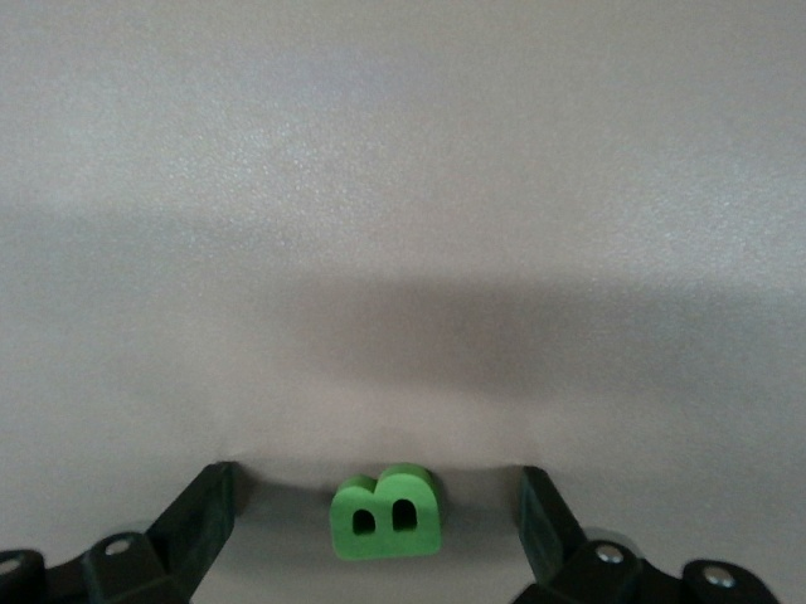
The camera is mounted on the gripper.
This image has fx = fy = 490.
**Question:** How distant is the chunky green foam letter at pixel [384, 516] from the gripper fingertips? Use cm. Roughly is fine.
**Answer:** 3 cm

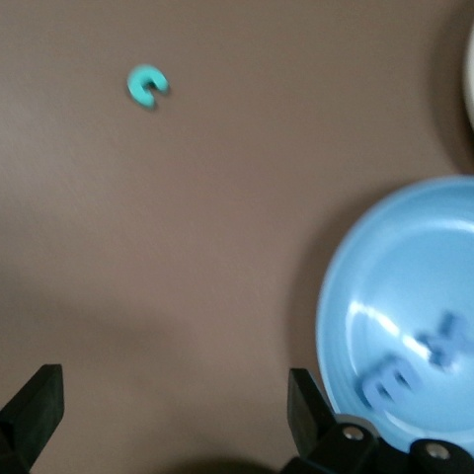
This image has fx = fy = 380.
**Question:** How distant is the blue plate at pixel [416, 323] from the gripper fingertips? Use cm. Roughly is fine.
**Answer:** 18 cm

